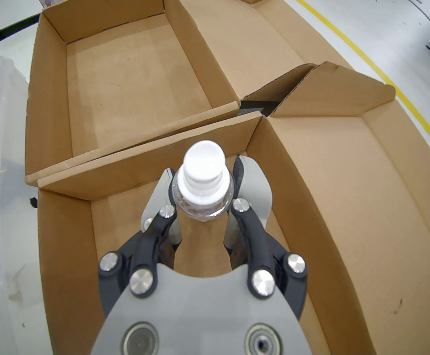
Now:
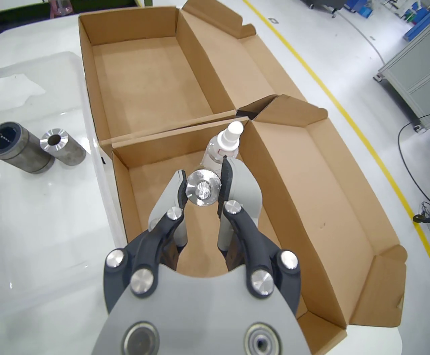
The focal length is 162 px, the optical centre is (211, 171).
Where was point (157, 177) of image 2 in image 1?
[127, 213]
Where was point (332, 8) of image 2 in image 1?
out of view
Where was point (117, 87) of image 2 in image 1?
[87, 89]
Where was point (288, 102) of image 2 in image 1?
[335, 76]
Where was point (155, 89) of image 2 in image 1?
[133, 85]
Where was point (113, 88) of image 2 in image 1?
[83, 92]
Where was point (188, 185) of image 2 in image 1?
moved
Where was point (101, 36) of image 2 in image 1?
[74, 30]
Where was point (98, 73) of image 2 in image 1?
[69, 75]
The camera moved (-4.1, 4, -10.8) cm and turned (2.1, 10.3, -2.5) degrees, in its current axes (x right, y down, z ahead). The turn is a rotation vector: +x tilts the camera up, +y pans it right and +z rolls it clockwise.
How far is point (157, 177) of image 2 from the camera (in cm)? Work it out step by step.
Match in image 1: (127, 213)
Lens distortion: small
Without the rotation = (127, 213) rotated by (-2.1, -10.3, 2.5) degrees = (82, 220)
Shift in x = 82 - 157 = -75 px
Pixels from centre = 82 - 211 = -129 px
Depth = (focal length · move right - pixels from centre · move ahead) / shift = (162 · (-4.1) - (-129) · (-10.8)) / (-75) = (-664.2 - 1393.2) / (-75) = -2057.4 / (-75) = 27.4 cm
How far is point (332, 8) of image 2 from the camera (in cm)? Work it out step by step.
Match in image 1: out of view, so can't triangulate
Estimated depth ≈ 245.7 cm
